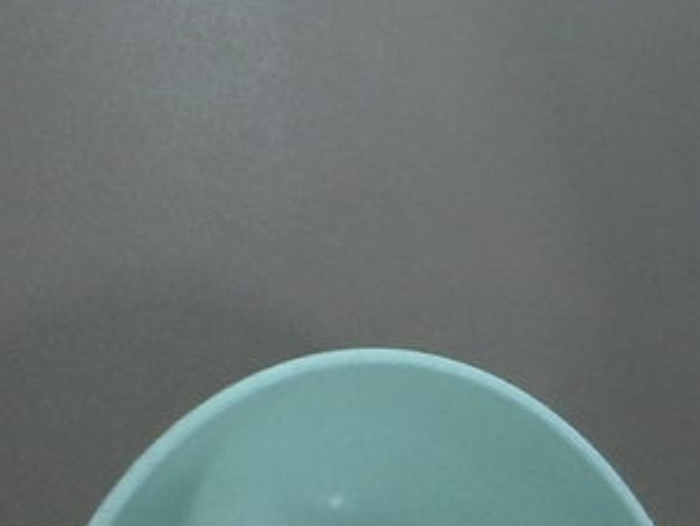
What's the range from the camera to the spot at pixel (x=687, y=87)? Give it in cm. about 35.6cm
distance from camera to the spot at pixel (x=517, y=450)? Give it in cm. about 22.5cm
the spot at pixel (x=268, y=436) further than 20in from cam no
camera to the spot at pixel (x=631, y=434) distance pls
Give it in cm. about 30.3cm
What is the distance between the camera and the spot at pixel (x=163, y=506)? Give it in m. about 0.203m
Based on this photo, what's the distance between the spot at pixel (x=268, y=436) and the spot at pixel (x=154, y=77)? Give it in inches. about 4.1in
